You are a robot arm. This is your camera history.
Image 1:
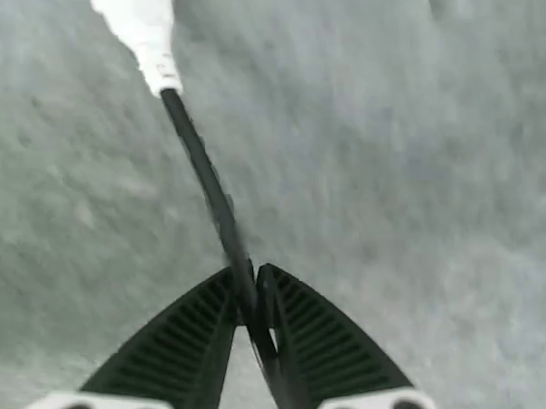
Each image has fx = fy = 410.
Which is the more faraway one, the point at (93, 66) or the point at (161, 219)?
the point at (161, 219)
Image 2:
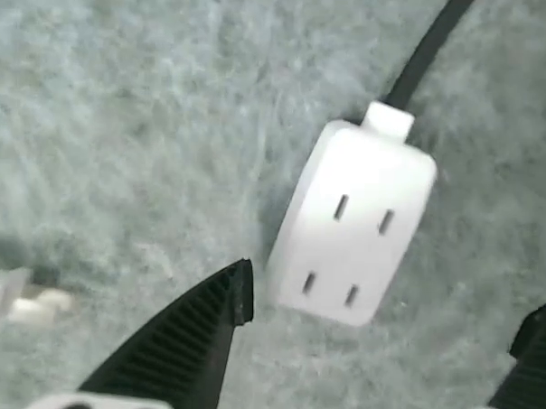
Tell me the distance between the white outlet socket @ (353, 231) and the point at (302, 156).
about 2.6cm
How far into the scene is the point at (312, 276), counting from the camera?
about 11.2cm
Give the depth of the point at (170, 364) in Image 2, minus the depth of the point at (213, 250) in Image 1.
-10.1cm
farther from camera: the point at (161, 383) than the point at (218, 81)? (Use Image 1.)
no
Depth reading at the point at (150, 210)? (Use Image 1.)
about 17.8cm
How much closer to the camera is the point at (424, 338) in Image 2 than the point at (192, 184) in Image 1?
3.3cm
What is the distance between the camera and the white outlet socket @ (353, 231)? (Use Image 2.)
about 10.7cm
